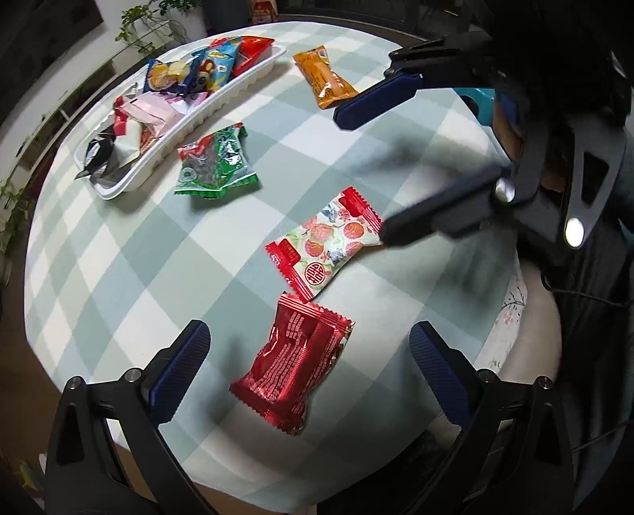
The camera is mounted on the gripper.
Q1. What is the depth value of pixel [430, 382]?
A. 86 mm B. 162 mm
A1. A

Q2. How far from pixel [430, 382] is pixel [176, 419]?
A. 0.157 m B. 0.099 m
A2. A

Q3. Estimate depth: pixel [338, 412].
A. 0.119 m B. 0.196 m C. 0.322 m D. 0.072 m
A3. A

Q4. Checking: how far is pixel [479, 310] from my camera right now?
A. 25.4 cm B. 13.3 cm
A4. B

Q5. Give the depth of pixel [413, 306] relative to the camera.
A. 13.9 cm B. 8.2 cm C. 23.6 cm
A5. A

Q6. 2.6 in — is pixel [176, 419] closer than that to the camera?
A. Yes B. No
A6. B

